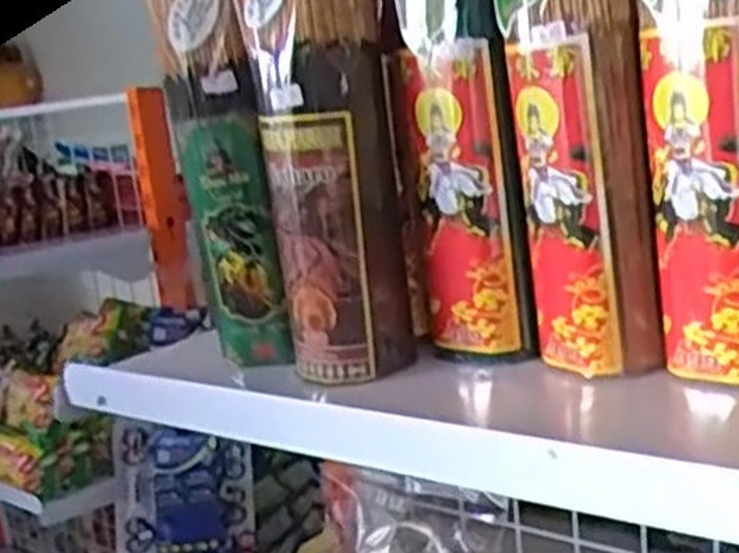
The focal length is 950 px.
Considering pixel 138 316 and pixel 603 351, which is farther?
pixel 138 316

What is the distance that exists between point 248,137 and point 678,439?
0.343 meters

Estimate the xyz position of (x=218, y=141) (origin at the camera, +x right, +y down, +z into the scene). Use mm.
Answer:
(-102, -91, 648)

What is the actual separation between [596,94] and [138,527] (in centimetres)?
129.3

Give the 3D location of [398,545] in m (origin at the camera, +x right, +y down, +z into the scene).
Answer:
(0.027, 0.258, 0.906)

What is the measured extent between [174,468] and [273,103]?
1101mm

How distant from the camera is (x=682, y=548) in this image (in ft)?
2.521

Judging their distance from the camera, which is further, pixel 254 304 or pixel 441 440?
pixel 254 304

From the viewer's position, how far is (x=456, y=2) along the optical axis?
1.925 feet

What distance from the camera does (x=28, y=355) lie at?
1807 mm

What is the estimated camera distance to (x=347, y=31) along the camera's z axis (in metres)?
0.595

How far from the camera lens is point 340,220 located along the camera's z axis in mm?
603

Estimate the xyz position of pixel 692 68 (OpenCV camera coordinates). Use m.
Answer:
(0.175, -0.113, 0.512)

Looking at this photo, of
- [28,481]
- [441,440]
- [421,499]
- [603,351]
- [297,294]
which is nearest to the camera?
[441,440]

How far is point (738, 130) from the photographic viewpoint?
0.510m

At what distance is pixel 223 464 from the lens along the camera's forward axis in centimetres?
162.0

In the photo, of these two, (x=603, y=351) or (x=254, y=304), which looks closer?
(x=603, y=351)

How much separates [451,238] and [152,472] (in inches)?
43.91

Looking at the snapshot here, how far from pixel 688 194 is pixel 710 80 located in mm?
63

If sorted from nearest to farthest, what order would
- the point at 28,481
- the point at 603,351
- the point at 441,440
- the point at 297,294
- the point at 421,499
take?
the point at 441,440
the point at 603,351
the point at 297,294
the point at 421,499
the point at 28,481

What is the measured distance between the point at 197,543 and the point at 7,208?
639mm

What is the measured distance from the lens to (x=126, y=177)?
174.0cm

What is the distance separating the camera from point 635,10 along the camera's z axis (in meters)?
0.545
